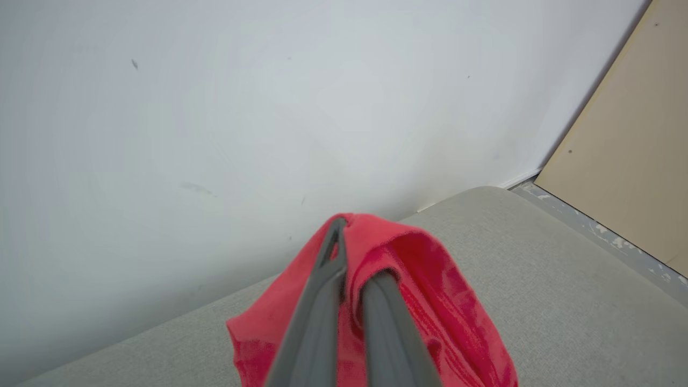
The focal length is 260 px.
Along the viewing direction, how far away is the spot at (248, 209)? 407 mm
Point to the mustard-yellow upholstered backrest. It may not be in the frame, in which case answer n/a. n/a
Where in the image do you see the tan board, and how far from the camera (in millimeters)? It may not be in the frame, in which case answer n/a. (634, 150), 862 mm
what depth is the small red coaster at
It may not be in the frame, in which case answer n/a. n/a
